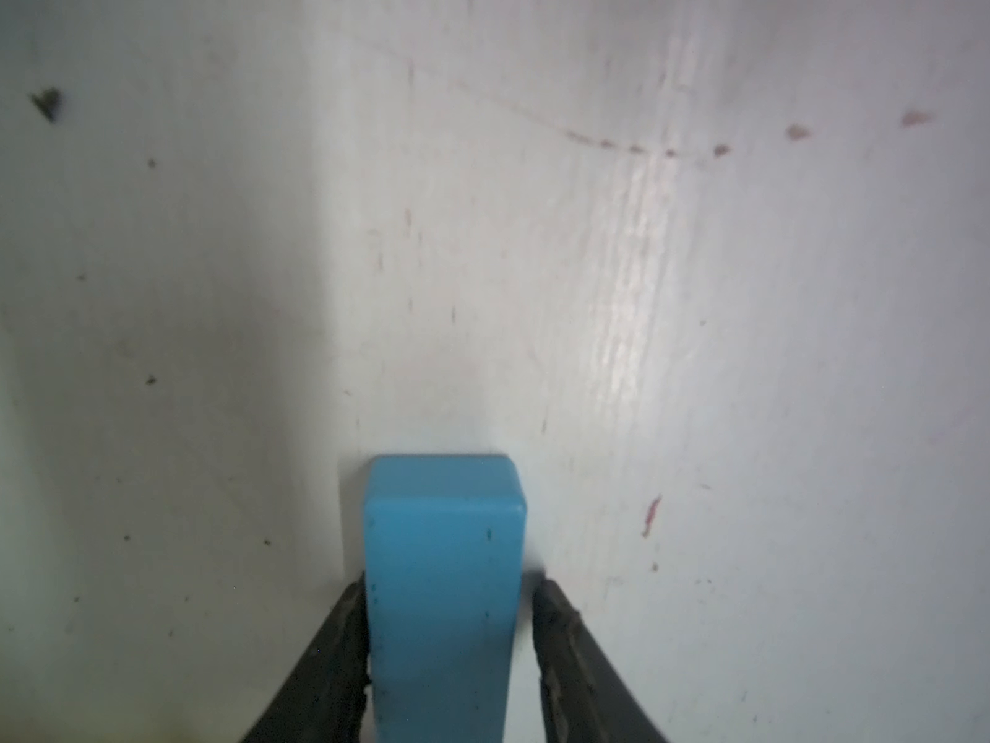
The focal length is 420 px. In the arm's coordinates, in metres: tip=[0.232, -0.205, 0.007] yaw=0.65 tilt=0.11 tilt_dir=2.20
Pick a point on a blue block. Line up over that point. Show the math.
Blue block: pixel (444, 566)
Where the gripper would land: (454, 601)
Error right in the image ≈ -0.002 m
Error up in the image ≈ 0.023 m
Image right, in the arm's axes = (cos(yaw), sin(yaw)) = (cos(0.65), sin(0.65)) = (0.796, 0.605)
Image up, in the arm's axes = (-sin(yaw), cos(yaw)) = (-0.605, 0.796)
Move = error right × image right + error up × image up = -0.002 × (0.796, 0.605) + 0.023 × (-0.605, 0.796) = (-0.016, 0.017) m
Target = tip + move = (0.232, -0.205) + (-0.016, 0.017) = (0.216, -0.188) m
Distance to move = √((-0.016)² + 0.017²) = 0.023 m
Lined up already (within 0.02 m)? 0.023 ≥ 0.02, so no
